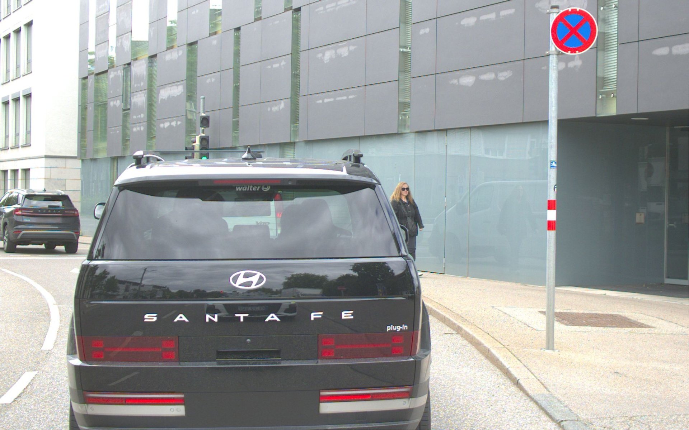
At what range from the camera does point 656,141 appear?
21.3 metres

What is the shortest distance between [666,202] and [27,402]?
14.7m

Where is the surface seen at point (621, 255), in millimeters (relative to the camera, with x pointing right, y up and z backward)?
(4781, -769, -21056)

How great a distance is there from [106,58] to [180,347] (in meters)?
42.6

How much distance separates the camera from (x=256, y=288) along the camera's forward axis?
562 cm

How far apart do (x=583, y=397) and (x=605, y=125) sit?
12502 mm

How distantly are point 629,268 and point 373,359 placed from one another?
16.2 m

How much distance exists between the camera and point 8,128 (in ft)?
220

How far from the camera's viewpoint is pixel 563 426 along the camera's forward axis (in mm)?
7985

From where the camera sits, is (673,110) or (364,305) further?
(673,110)

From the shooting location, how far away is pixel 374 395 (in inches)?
230

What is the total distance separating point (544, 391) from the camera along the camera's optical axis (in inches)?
362

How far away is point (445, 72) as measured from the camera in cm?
2366

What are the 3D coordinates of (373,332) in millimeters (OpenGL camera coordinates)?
(143, -566, -5731)

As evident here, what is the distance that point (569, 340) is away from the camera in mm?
12057

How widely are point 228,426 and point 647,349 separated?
676 cm

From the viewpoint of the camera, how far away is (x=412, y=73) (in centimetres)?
2501

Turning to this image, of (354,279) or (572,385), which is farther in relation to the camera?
(572,385)

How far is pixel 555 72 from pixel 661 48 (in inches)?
106

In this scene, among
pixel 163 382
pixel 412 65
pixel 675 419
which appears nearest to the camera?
pixel 163 382

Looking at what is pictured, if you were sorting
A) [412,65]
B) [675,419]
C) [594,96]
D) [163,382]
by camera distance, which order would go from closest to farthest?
[163,382]
[675,419]
[594,96]
[412,65]

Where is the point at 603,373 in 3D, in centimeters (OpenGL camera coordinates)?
(213, -132, -1001)

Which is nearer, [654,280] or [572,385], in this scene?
[572,385]
